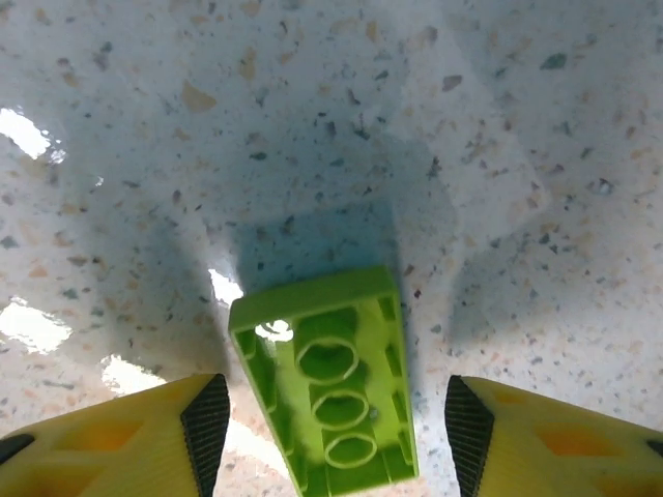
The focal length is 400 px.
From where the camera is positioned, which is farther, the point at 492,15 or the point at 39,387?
the point at 39,387

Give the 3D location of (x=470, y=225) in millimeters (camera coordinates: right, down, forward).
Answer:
(29, -5, 85)

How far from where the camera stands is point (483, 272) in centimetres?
9.2

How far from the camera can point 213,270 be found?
82 millimetres

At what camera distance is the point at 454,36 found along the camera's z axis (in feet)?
0.216

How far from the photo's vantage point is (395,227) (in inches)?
3.25

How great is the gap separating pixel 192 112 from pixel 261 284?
0.119 ft

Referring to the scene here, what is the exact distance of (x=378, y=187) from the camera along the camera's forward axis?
0.078 metres

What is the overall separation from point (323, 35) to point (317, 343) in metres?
0.055

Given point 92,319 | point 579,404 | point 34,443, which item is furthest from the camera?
point 579,404

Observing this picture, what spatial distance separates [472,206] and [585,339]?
0.058 meters

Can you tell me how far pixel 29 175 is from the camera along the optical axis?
0.067 metres

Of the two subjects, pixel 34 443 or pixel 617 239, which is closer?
pixel 34 443

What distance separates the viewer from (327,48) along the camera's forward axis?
0.210 feet

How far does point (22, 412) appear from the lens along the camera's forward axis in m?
0.094

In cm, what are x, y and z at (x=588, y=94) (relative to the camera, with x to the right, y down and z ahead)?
(4.8, -2.8, 7.4)

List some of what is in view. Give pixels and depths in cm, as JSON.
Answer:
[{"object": "table", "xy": [497, 155], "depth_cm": 7.8}]
